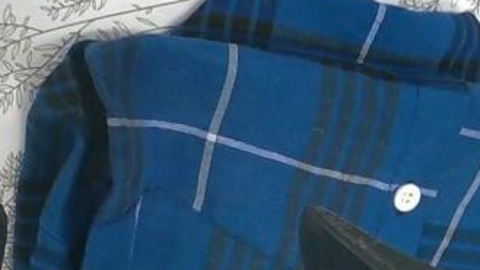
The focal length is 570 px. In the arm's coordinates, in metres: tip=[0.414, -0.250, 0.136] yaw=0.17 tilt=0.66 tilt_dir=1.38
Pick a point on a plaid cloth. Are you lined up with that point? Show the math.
Plaid cloth: at (183, 149)
Spot straight below the gripper: (108, 158)
Error right in the picture ≈ 0.031 m
Error up in the picture ≈ -0.002 m
Picture right, in the arm's axes = (cos(yaw), sin(yaw)) = (cos(0.17), sin(0.17)) = (0.986, 0.169)
Picture up, in the arm's axes = (-sin(yaw), cos(yaw)) = (-0.169, 0.986)
Move = error right · picture right + error up · picture up = 0.031 · (0.986, 0.169) + (-0.002) · (-0.169, 0.986) = (0.031, 0.003) m
Goal = tip + move = (0.414, -0.250) + (0.031, 0.003) = (0.445, -0.247) m
Distance to move = √(0.031² + 0.003²) = 0.031 m
Lined up (within 0.02 m)? 0.031 ≥ 0.02, so no
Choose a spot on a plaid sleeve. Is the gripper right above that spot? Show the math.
Plaid sleeve: at (66, 181)
Spot straight below the gripper: (108, 158)
Error right in the picture ≈ -0.014 m
Error up in the picture ≈ -0.012 m
Picture right, in the arm's axes = (cos(yaw), sin(yaw)) = (cos(0.17), sin(0.17)) = (0.986, 0.169)
Picture up, in the arm's axes = (-sin(yaw), cos(yaw)) = (-0.169, 0.986)
Move = error right · picture right + error up · picture up = -0.014 · (0.986, 0.169) + (-0.012) · (-0.169, 0.986) = (-0.012, -0.014) m
Goal = tip + move = (0.414, -0.250) + (-0.012, -0.014) = (0.402, -0.264) m
Distance to move = √((-0.012)² + (-0.014)²) = 0.018 m
Lined up (within 0.02 m)? 0.018 < 0.02, so yes
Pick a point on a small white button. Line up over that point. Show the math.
Small white button: at (409, 193)
Spot straight below the gripper: (108, 158)
Error right in the picture ≈ 0.129 m
Error up in the picture ≈ -0.024 m
Picture right, in the arm's axes = (cos(yaw), sin(yaw)) = (cos(0.17), sin(0.17)) = (0.986, 0.169)
Picture up, in the arm's axes = (-sin(yaw), cos(yaw)) = (-0.169, 0.986)
Move = error right · picture right + error up · picture up = 0.129 · (0.986, 0.169) + (-0.024) · (-0.169, 0.986) = (0.131, -0.002) m
Goal = tip + move = (0.414, -0.250) + (0.131, -0.002) = (0.545, -0.252) m
Distance to move = √(0.131² + (-0.002)²) = 0.131 m
Lined up already (within 0.02 m)? 0.131 ≥ 0.02, so no
